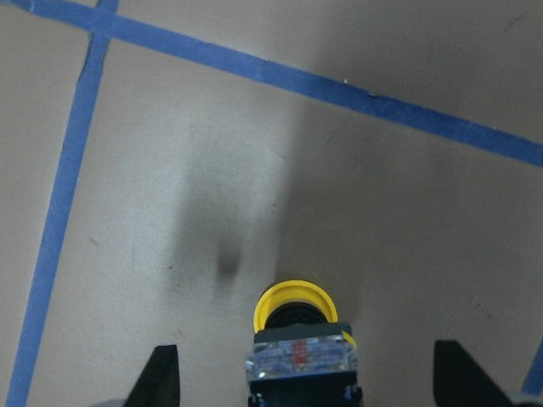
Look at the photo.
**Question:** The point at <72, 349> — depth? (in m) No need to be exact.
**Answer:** 0.21 meters

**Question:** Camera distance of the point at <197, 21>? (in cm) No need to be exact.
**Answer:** 18 centimeters

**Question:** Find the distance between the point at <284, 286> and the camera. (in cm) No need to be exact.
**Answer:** 20 centimeters

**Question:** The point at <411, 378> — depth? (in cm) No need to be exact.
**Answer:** 21 centimeters

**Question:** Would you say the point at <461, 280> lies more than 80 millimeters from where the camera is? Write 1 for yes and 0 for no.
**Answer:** 1

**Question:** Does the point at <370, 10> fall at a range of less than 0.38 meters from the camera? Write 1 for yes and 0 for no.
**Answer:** 1

